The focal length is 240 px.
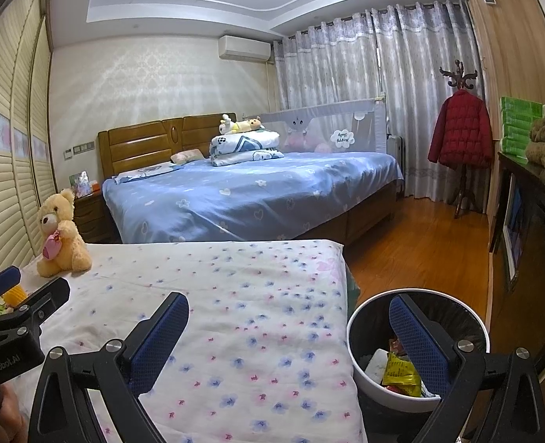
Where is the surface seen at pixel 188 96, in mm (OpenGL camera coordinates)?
(-1039, 1510, -2529)

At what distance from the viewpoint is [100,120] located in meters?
1.896

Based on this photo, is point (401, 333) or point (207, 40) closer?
point (401, 333)

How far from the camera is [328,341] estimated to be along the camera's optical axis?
239 mm

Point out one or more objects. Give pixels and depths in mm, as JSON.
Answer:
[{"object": "red coat", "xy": [461, 132], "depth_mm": 1481}, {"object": "white-rimmed trash bin", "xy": [365, 377], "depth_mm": 199}, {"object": "yellow snack bag", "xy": [398, 373], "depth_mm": 220}, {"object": "flowered bed", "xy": [243, 309], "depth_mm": 312}]

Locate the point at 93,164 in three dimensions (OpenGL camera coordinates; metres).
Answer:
(-1.850, 0.590, -1.941)

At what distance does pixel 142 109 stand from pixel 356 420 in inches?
114.75

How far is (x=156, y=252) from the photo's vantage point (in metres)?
0.511

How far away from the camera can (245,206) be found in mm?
785

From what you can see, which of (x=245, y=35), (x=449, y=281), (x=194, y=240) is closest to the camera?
(x=194, y=240)

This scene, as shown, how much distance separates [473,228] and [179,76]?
11.143 feet

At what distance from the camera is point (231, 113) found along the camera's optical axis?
9.754 feet

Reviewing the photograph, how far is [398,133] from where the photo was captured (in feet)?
7.210

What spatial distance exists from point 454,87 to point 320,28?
1.876 m

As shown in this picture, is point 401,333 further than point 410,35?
No

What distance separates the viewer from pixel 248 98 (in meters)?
3.097

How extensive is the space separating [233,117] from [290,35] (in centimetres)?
151.7

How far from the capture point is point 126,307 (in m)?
0.325
